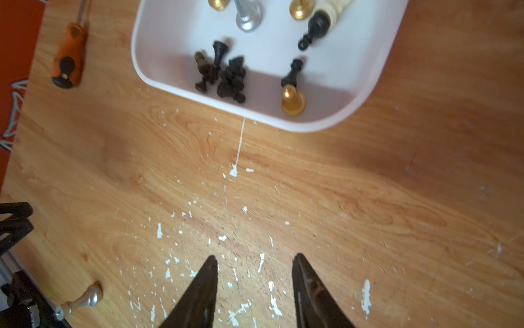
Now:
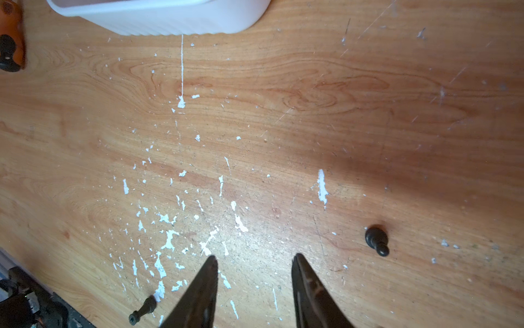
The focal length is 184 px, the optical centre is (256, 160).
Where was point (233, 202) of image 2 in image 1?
[271, 282]
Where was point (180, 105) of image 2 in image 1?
[232, 173]
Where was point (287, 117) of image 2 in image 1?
[341, 220]
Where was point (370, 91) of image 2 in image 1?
[427, 223]
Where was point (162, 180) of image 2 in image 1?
[200, 237]
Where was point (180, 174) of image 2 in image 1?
[220, 237]
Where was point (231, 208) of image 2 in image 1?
[268, 288]
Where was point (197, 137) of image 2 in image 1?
[244, 208]
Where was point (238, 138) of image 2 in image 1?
[287, 223]
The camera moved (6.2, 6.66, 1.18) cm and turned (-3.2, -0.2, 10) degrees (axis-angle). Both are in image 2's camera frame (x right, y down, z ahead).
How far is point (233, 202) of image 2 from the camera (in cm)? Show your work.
Same point in image 1: (271, 282)
Lens distortion: small, but non-square pixels can throw off triangulation
Depth by eye ≈ 19.6 cm
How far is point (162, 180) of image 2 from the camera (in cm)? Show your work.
Same point in image 1: (200, 237)
Lens distortion: small
With the camera's turn undone = (200, 237) rotated by (3.2, 0.2, -10) degrees = (215, 233)
Shift in x = 215 − 162 = 53 px
Pixels from centre = 215 − 256 = -41 px
Depth = (focal length × move right − pixels from centre × move ahead) / shift = (184 × 6.2 − (-41) × 1.18) / 53 = (1140.8 − (-48.38)) / 53 = 1189.18 / 53 = 22.4 cm
